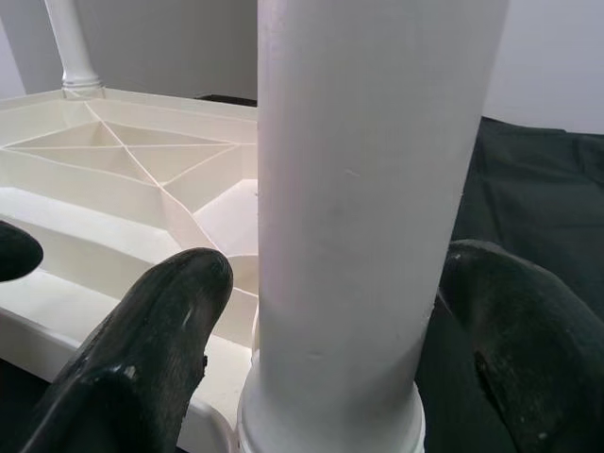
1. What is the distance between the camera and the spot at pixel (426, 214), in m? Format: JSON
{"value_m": 0.061}
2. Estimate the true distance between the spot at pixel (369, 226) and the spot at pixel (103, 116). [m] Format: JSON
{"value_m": 0.410}
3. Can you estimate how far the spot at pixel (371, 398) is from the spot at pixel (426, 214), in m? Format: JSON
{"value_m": 0.040}
